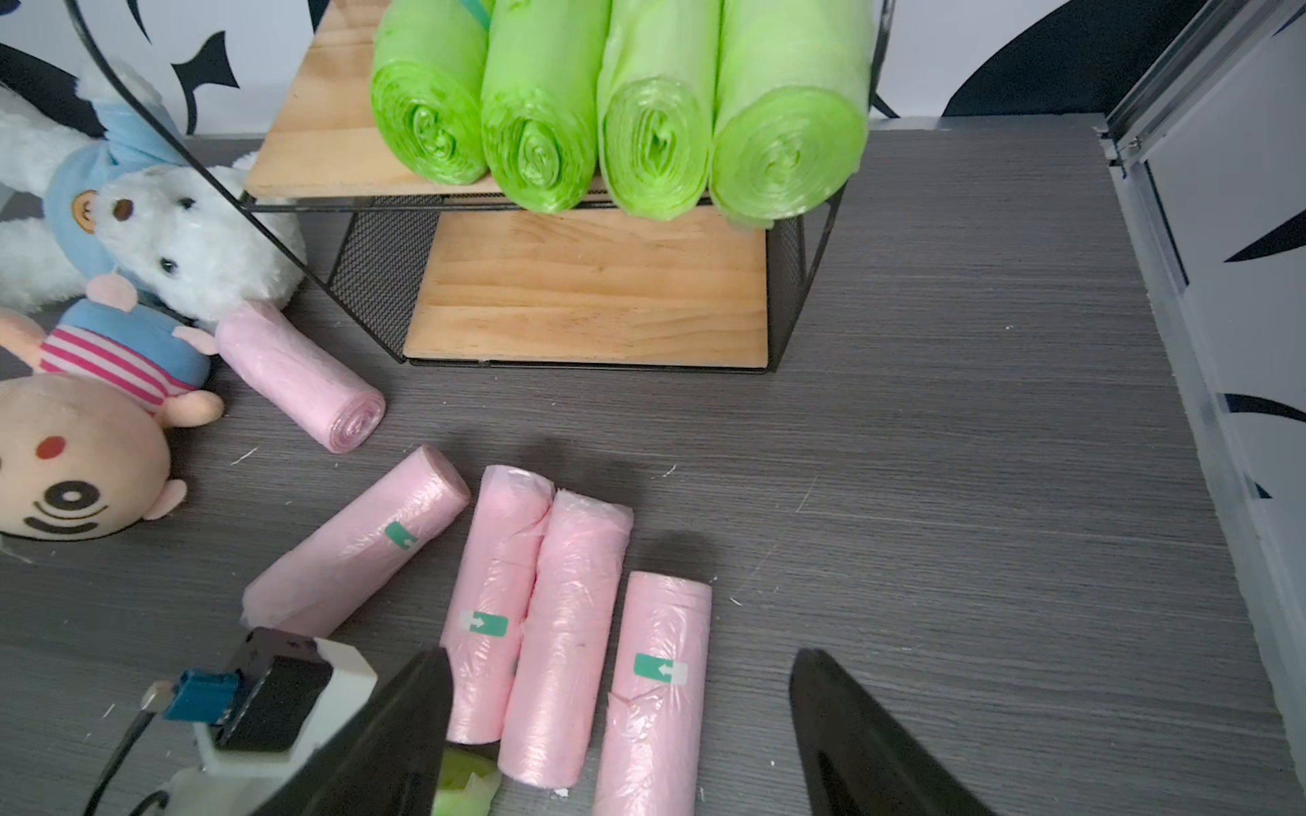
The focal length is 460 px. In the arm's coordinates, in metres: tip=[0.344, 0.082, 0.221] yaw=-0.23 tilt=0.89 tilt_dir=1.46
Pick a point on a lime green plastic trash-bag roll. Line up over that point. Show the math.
Lime green plastic trash-bag roll: at (664, 35)
Spot straight below the gripper: (676, 649)
Error right in the image ≈ 0.012 m, after correcting for the viewing angle (in raw pixels, the point is left of the landing spot)
Error up in the image ≈ 0.166 m
Image right, in the arm's axes = (cos(yaw), sin(yaw)) = (cos(-0.23), sin(-0.23)) = (0.974, -0.228)
Image up, in the arm's axes = (-sin(yaw), cos(yaw)) = (0.228, 0.974)
Move = error right · image right + error up · image up = 0.012 · (0.974, -0.228) + 0.166 · (0.228, 0.974) = (0.050, 0.159) m
Target = tip + move = (0.344, 0.082) + (0.050, 0.159) = (0.394, 0.241) m
Length of the move = √(0.050² + 0.159²) = 0.167 m
Lined up already (within 0.02 m)? 0.167 ≥ 0.02, so no
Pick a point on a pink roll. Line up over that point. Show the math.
Pink roll: at (320, 582)
Spot straight below the gripper: (676, 649)
Error right in the image ≈ -0.214 m
Error up in the image ≈ 0.031 m
Image right, in the arm's axes = (cos(yaw), sin(yaw)) = (cos(-0.23), sin(-0.23)) = (0.974, -0.228)
Image up, in the arm's axes = (-sin(yaw), cos(yaw)) = (0.228, 0.974)
Move = error right · image right + error up · image up = -0.214 · (0.974, -0.228) + 0.031 · (0.228, 0.974) = (-0.201, 0.079) m
Target = tip + move = (0.344, 0.082) + (-0.201, 0.079) = (0.143, 0.161) m
Length of the move = √((-0.201)² + 0.079²) = 0.216 m
Lined up already (within 0.02 m)? 0.216 ≥ 0.02, so no
